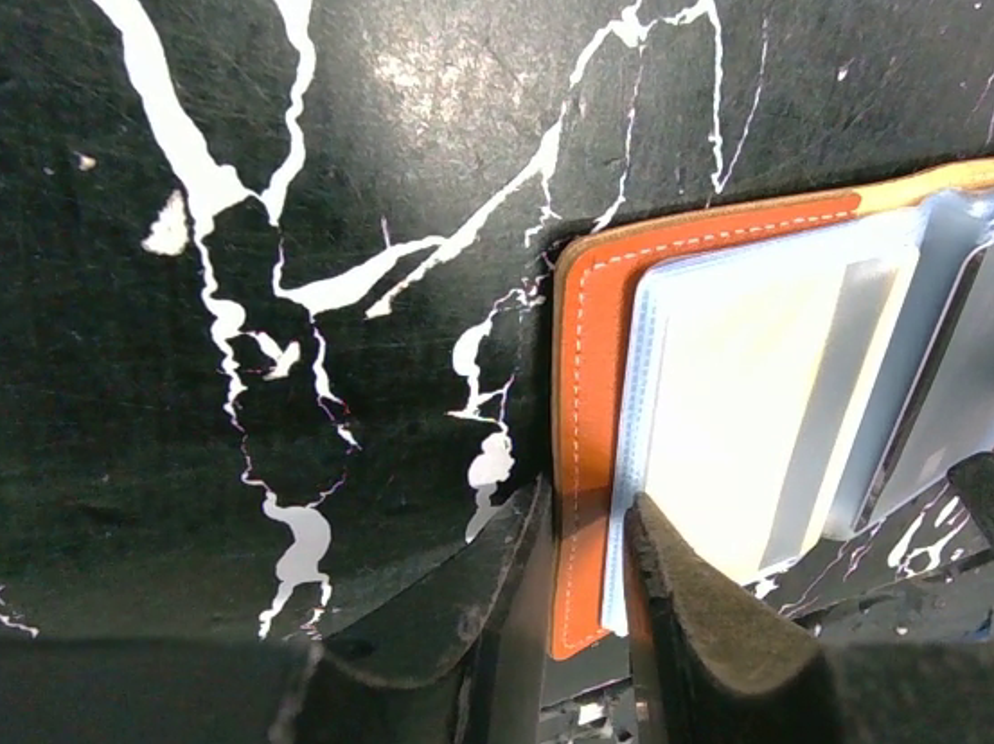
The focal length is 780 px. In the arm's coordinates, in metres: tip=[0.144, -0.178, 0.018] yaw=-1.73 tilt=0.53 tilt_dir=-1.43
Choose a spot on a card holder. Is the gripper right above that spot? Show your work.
Card holder: at (606, 261)
Where the gripper would land: (582, 495)
Offset right in the picture ~ 0.004 m
Offset up in the picture ~ 0.050 m
Picture right, in the arm's axes = (cos(yaw), sin(yaw)) = (cos(-1.73), sin(-1.73)) = (-0.159, -0.987)
Picture up, in the arm's axes = (-sin(yaw), cos(yaw)) = (0.987, -0.159)
Move = offset right * picture right + offset up * picture up = 0.004 * (-0.159, -0.987) + 0.050 * (0.987, -0.159) = (0.049, -0.012) m
Target = tip + move = (0.144, -0.178) + (0.049, -0.012) = (0.193, -0.190) m
Distance to move = sqrt(0.049**2 + (-0.012)**2) = 0.050 m
Lined up (within 0.02 m)? 0.050 >= 0.02, so no
